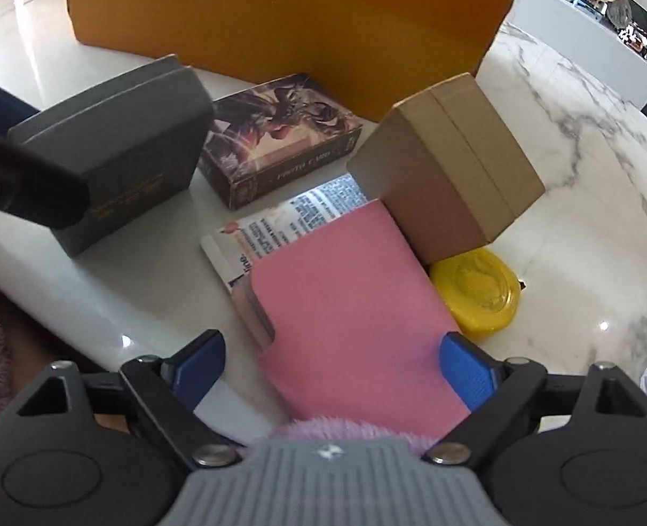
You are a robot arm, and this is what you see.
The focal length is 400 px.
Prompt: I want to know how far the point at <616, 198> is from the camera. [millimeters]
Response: 295 millimeters

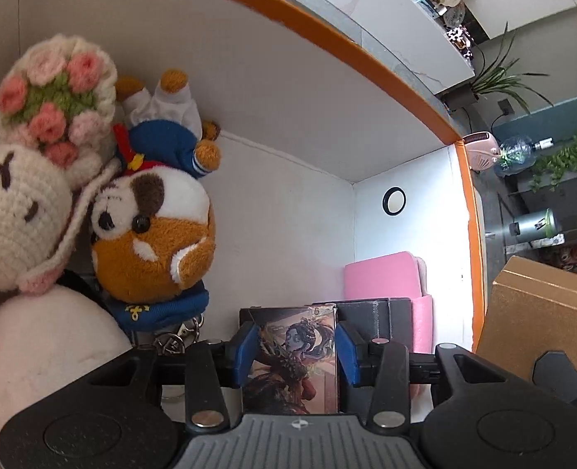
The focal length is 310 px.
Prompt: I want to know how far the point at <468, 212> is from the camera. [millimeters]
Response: 182 millimeters

